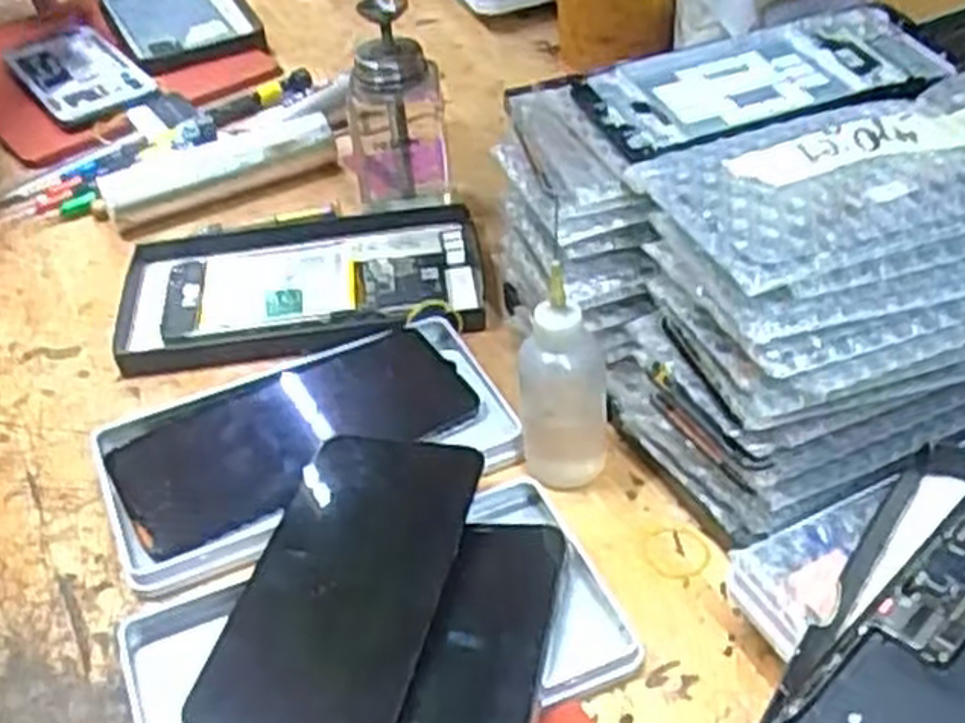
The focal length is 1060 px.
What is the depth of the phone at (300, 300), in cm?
58.8
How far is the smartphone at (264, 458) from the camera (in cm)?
49.7
